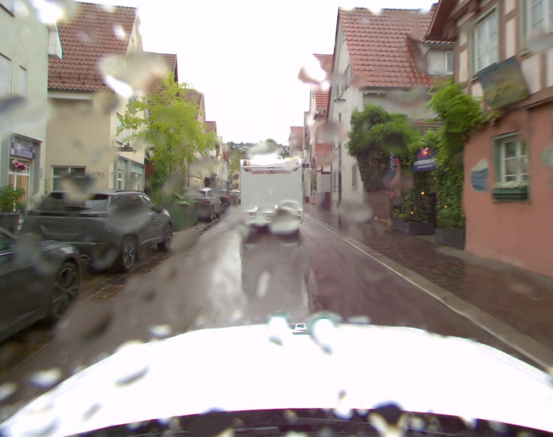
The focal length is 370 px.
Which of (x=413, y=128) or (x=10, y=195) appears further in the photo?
(x=413, y=128)

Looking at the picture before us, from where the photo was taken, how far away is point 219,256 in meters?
9.11

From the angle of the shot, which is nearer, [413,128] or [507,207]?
[507,207]

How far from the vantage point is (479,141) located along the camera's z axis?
7533mm

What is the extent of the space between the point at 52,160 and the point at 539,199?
1852 centimetres

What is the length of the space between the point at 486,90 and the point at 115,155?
16.7m

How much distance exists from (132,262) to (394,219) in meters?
8.70

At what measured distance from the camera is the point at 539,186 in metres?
5.97

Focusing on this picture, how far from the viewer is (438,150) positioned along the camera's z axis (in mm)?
8496

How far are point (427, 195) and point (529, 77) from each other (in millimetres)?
7336

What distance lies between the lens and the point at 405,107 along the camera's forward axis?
15.7 m

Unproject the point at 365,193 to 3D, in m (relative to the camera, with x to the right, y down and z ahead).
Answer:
(3.92, -1.09, 15.88)

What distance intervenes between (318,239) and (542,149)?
22.2 ft

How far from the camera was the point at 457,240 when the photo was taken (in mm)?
8750

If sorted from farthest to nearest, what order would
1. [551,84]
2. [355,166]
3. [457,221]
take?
[355,166] → [457,221] → [551,84]

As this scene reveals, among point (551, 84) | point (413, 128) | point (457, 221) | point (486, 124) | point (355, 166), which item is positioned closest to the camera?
point (551, 84)

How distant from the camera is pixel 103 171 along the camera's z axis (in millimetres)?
17666

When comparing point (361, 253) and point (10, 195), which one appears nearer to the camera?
point (361, 253)

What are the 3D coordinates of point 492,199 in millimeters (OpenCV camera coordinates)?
(4437, -387, 7273)

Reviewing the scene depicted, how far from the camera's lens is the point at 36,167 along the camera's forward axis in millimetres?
12741

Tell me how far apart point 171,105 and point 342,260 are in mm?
9073

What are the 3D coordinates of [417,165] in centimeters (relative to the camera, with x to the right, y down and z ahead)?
(428, -159, 1077)

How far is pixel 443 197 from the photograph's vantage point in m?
9.18
